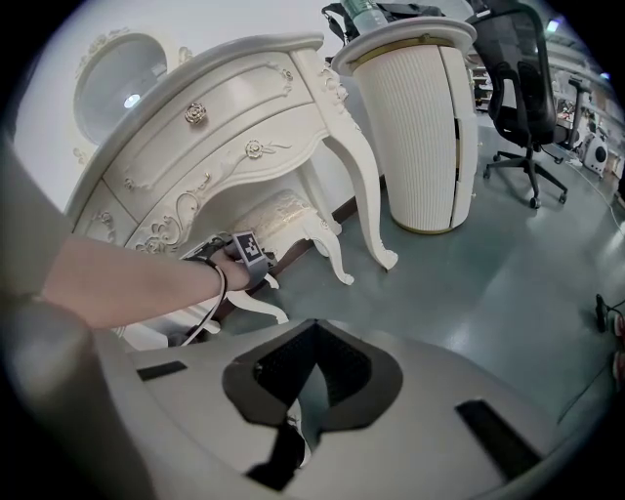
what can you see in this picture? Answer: dressing table, mirror, stool, round ribbed cabinet, black office chair, someone's arm
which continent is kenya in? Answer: kenya is in africa.
which one is more distant pixel column 382, row 227 or the white carved stool near column 284, row 218
Reply in plain English. Answer: Probably pixel column 382, row 227.
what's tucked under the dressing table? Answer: a white carved stool
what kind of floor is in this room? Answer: it's a smooth, shiny grey-green floor.
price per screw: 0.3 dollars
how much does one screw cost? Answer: each screw costs 0.3 dollars.
